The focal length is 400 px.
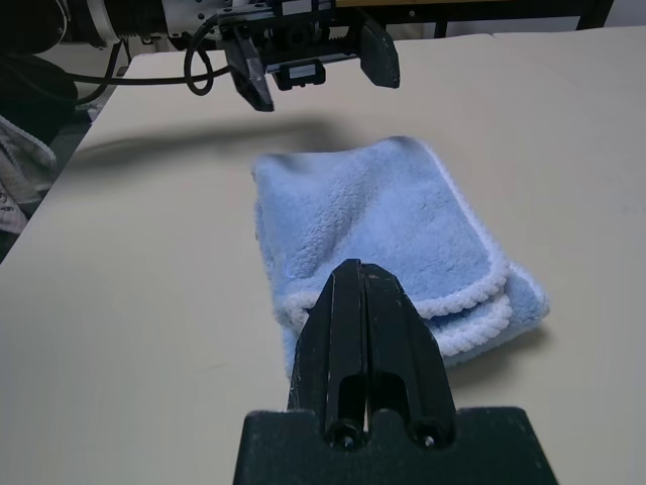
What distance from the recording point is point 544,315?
0.209 metres

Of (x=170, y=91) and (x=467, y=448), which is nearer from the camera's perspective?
(x=467, y=448)

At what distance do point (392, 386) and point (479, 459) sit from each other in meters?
0.023

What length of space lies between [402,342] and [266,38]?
1.025 feet

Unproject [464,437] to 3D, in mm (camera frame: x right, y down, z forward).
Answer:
(23, 31, 63)

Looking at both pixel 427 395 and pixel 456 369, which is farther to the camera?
pixel 456 369

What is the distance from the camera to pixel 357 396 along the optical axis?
8.1cm

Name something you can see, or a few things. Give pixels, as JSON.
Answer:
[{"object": "towel", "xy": [373, 223]}]

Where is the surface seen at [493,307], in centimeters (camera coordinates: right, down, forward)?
(9.0, 3.3, 20.2)

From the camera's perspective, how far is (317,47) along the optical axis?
334 millimetres

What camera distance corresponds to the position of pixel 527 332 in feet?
0.722

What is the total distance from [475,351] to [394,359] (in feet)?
0.461

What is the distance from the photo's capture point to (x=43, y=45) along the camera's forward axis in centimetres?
34.1

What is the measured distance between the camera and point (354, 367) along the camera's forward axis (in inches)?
3.22

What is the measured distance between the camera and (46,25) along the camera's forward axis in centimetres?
33.3

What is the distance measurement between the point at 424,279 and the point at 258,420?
0.519 feet

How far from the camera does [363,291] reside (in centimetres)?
10.5

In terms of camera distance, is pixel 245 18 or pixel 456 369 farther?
pixel 245 18
